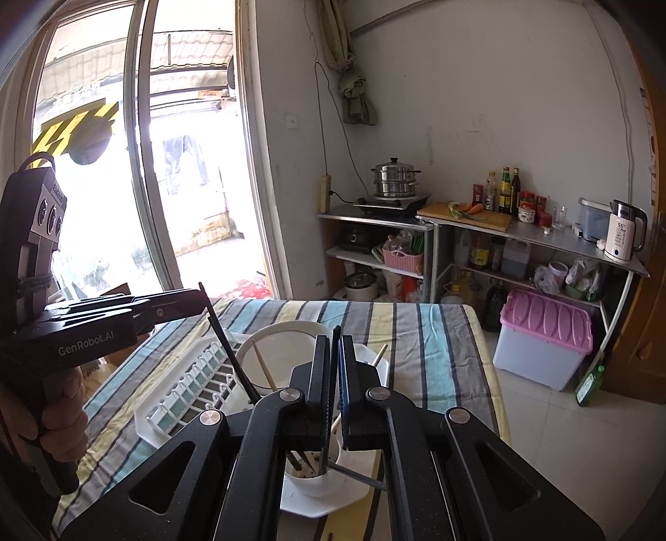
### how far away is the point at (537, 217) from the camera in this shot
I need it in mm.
981

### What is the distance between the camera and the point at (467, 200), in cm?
132.8

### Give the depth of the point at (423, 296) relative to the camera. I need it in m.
1.308

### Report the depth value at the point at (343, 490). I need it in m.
0.209

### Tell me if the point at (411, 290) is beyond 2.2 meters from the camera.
No

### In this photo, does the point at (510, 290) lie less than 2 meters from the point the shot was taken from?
Yes

